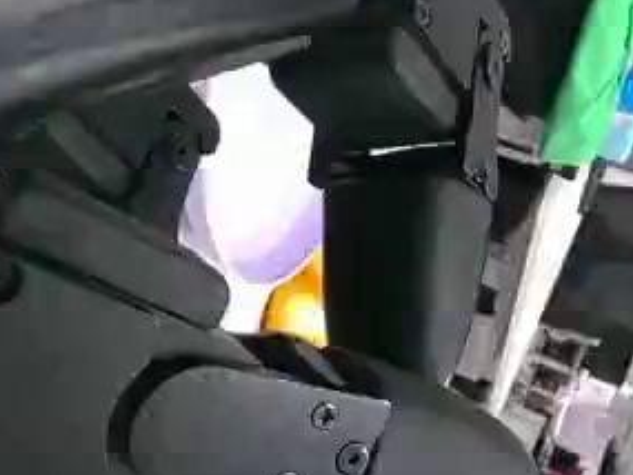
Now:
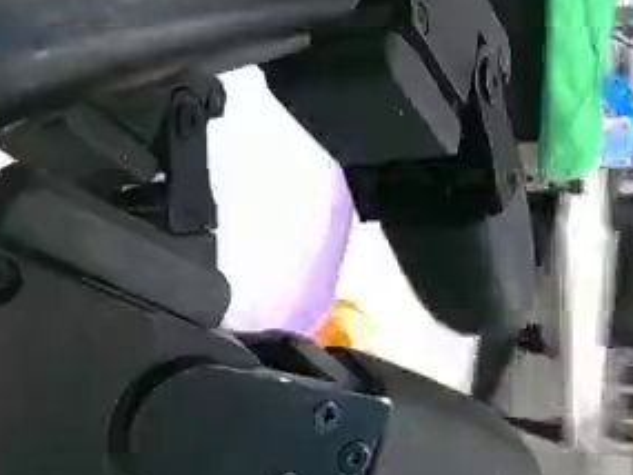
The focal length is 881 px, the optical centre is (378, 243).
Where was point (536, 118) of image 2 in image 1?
[550, 101]
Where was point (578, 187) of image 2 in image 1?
[571, 173]
